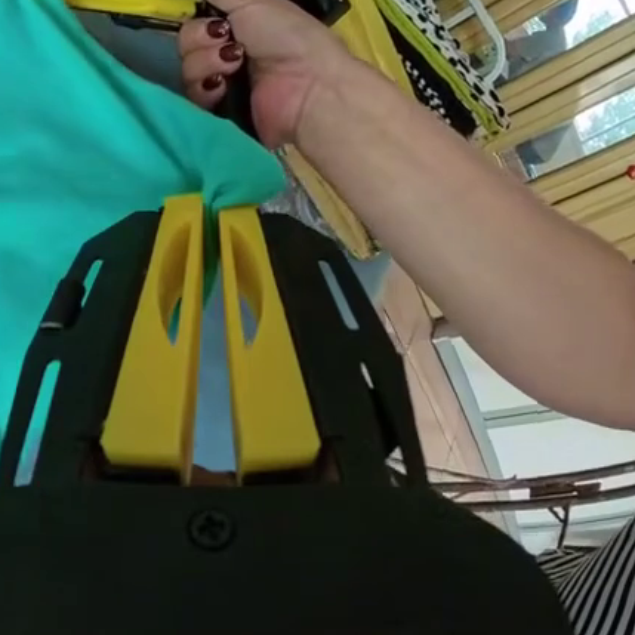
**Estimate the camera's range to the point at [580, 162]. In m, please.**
~1.59 meters.

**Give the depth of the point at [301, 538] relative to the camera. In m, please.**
~0.06 meters.

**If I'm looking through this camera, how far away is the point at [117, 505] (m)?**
~0.05 meters.

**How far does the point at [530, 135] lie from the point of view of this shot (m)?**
~1.60 meters.

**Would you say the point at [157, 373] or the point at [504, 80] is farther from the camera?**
The point at [504, 80].

